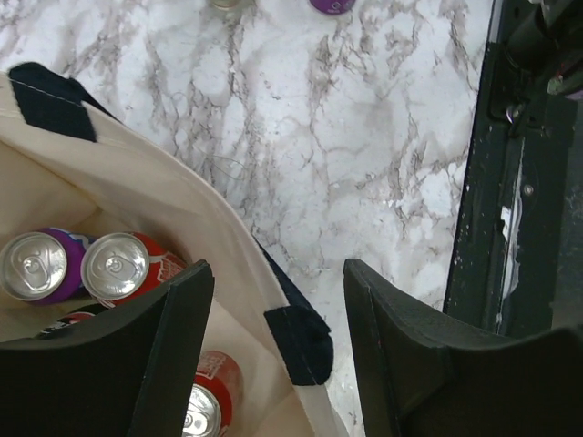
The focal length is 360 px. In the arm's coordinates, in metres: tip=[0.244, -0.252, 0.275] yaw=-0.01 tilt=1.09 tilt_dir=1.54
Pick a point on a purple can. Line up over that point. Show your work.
Purple can: pixel (41, 259)
Going straight down, the gripper lands at: (277, 272)
Offset right in the image ≈ -0.188 m
Offset up in the image ≈ 0.019 m
Image right, in the arm's axes = (cos(yaw), sin(yaw)) = (cos(-0.01), sin(-0.01)) = (1.000, -0.010)
Image up, in the arm's axes = (-sin(yaw), cos(yaw)) = (0.010, 1.000)
Move = offset right × image right + offset up × image up = -0.188 × (1.000, -0.010) + 0.019 × (0.010, 1.000) = (-0.188, 0.021) m
New position = tip + move = (0.244, -0.252) + (-0.188, 0.021) = (0.056, -0.231) m
Distance to move = √((-0.188)² + 0.021²) = 0.189 m
Lined up before moving (within 0.02 m)? 0.189 ≥ 0.02, so no
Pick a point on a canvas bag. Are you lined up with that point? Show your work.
Canvas bag: pixel (76, 145)
Going straight down, the gripper lands at: (277, 272)
Offset right in the image ≈ -0.114 m
Offset up in the image ≈ 0.073 m
Image right, in the arm's axes = (cos(yaw), sin(yaw)) = (cos(-0.01), sin(-0.01)) = (1.000, -0.010)
Image up, in the arm's axes = (-sin(yaw), cos(yaw)) = (0.010, 1.000)
Move = offset right × image right + offset up × image up = -0.114 × (1.000, -0.010) + 0.073 × (0.010, 1.000) = (-0.113, 0.074) m
New position = tip + move = (0.244, -0.252) + (-0.113, 0.074) = (0.131, -0.178) m
Distance to move = √((-0.113)² + 0.074²) = 0.135 m
Lined up (within 0.02 m)? 0.135 ≥ 0.02, so no
